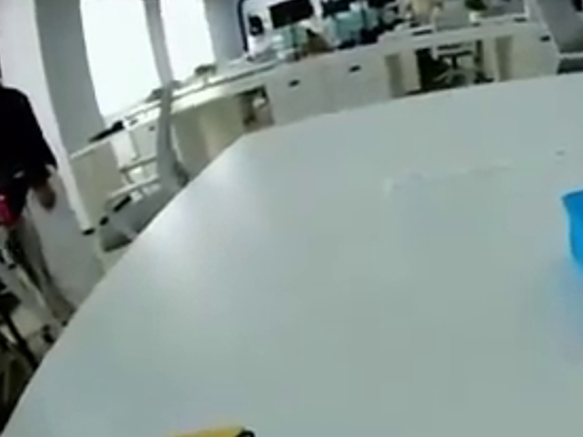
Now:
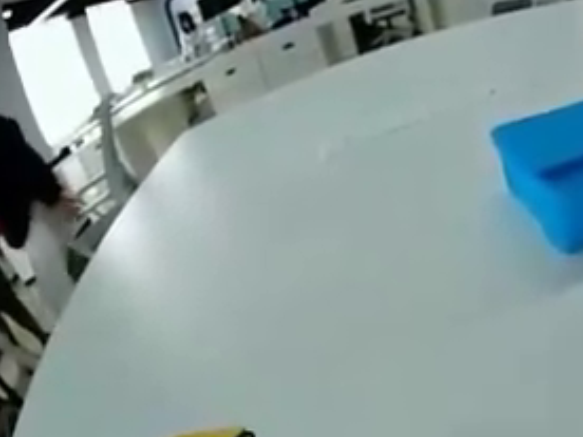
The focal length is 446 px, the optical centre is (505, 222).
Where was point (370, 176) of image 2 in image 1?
[433, 217]
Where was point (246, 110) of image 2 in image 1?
[308, 126]
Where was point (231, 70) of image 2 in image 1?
[294, 82]
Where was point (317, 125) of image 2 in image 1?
[382, 156]
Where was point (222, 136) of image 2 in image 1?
[283, 148]
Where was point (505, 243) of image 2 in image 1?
[561, 306]
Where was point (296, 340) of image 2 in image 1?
[344, 366]
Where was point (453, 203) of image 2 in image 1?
[513, 259]
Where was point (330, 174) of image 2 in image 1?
[392, 208]
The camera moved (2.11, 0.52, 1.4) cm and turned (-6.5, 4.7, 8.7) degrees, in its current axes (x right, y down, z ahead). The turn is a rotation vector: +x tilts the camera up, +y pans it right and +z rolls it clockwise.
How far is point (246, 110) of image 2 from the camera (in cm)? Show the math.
Same point in image 1: (308, 126)
Lens distortion: too large to triangulate
Depth ≈ 86.5 cm
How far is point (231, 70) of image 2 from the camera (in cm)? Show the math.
Same point in image 1: (294, 82)
Lens distortion: too large to triangulate
Depth ≈ 213.6 cm
